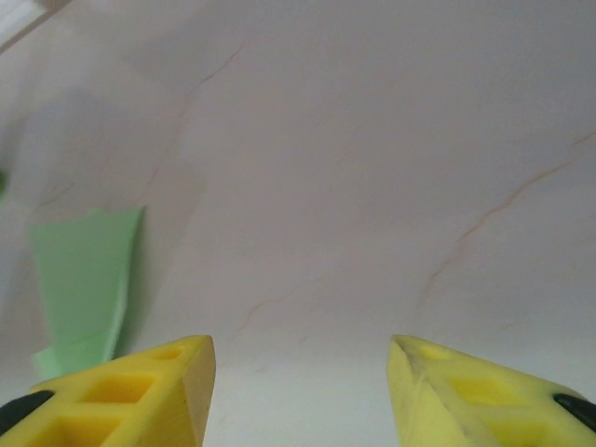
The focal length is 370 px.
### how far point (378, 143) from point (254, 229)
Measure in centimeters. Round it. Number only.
11

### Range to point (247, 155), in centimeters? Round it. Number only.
29

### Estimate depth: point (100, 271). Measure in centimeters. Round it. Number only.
34

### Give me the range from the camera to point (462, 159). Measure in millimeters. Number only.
211

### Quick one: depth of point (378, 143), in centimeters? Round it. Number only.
24

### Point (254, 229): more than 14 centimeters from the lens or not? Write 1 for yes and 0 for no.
1

